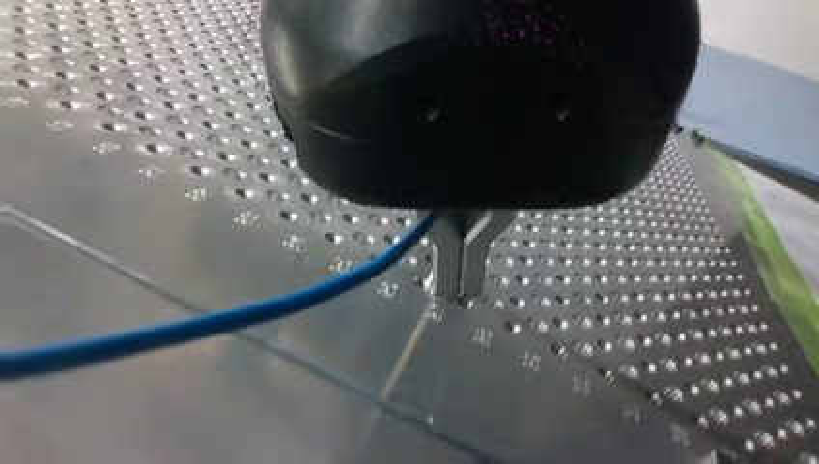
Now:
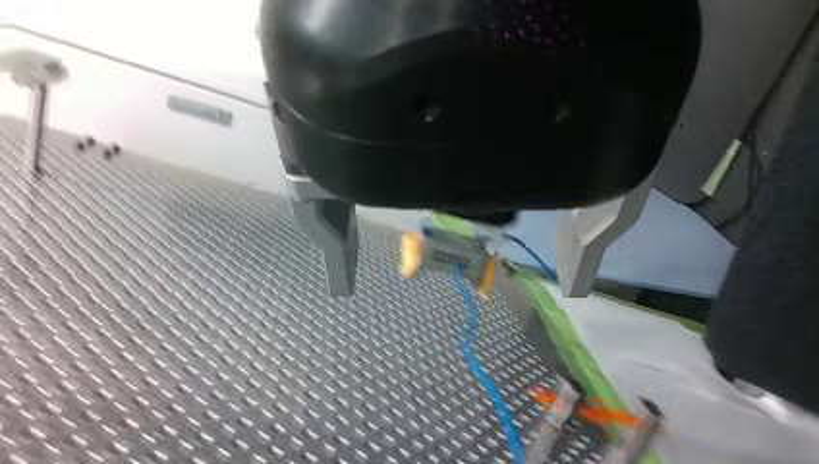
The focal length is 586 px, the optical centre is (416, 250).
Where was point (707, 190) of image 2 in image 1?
out of view
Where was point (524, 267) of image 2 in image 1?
[717, 143]
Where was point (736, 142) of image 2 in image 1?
out of view
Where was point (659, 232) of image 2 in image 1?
out of view
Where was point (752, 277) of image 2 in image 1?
out of view
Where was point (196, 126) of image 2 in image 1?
out of view
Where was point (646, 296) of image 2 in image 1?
out of view
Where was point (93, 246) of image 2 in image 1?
out of view
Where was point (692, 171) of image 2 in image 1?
out of view
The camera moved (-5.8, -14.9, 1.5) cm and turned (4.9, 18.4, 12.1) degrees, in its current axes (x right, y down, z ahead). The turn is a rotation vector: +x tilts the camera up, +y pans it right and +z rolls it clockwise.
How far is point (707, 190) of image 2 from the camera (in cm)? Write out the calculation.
In image 1: out of view, so can't triangulate
Estimated depth ≈ 126.4 cm
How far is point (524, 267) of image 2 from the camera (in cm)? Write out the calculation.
In image 1: (717, 143)
Lens distortion: small
Without the rotation = (717, 143) rotated by (-4.9, -18.4, -12.1) degrees = (485, 166)
Shift in y = 166 - 267 = -101 px
Pixels from centre = 166 - 250 = -84 px
Depth = (focal length * move down - pixels from centre * move ahead) / shift = (586 * (-14.9) - (-84) * 1.5) / (-101) = (-8731.4 - (-126)) / (-101) = -8605.4 / (-101) = 85.2 cm
